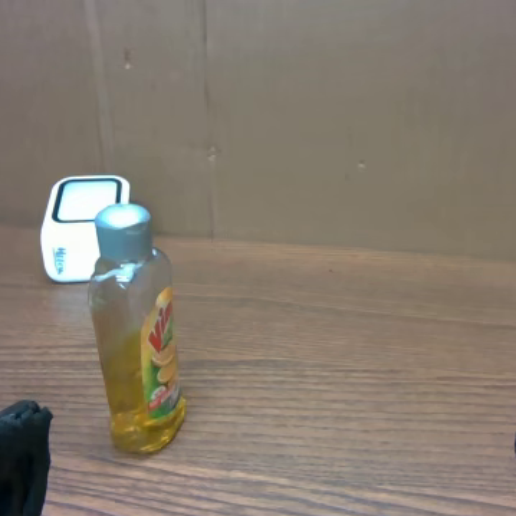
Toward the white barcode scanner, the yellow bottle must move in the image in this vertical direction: up.
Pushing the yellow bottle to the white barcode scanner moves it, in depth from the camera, farther
